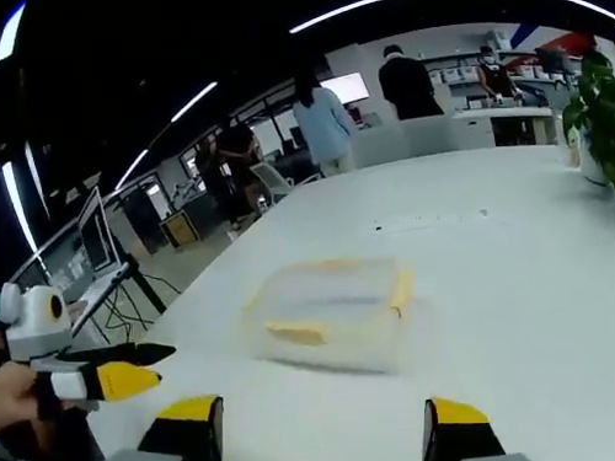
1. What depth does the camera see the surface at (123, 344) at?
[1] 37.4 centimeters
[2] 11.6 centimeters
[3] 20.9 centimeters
[3] 20.9 centimeters
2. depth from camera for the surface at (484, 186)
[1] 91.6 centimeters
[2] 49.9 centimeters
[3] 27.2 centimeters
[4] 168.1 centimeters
[2] 49.9 centimeters
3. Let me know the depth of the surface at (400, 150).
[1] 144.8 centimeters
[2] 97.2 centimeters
[2] 97.2 centimeters
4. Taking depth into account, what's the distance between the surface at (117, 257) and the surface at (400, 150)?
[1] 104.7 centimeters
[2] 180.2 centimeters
[1] 104.7 centimeters
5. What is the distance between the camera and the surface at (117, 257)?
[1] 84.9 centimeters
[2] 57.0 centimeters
[2] 57.0 centimeters
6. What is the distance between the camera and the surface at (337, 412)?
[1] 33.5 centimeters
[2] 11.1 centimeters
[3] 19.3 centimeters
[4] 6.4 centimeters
[3] 19.3 centimeters
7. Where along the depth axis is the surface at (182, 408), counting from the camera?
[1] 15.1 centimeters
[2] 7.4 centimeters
[2] 7.4 centimeters
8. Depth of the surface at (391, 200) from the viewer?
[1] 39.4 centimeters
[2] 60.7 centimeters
[2] 60.7 centimeters
